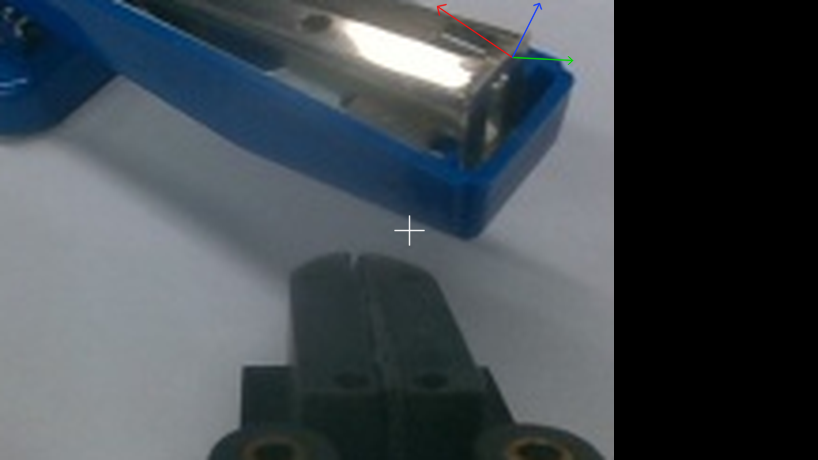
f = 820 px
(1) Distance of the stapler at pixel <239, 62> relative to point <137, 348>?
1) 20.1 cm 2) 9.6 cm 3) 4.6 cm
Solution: 3
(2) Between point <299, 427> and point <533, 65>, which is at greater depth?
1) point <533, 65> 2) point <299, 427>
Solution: 1
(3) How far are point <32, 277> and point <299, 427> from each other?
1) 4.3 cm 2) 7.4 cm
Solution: 2
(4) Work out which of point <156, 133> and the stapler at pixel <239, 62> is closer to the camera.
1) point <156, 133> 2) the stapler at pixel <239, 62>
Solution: 2
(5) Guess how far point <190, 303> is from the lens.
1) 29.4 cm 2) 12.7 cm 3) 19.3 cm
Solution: 2
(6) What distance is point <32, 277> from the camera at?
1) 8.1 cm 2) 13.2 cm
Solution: 2
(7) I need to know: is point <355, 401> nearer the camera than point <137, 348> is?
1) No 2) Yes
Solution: 2
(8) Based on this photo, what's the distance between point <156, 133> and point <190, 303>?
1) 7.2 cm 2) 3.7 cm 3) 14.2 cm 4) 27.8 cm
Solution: 2
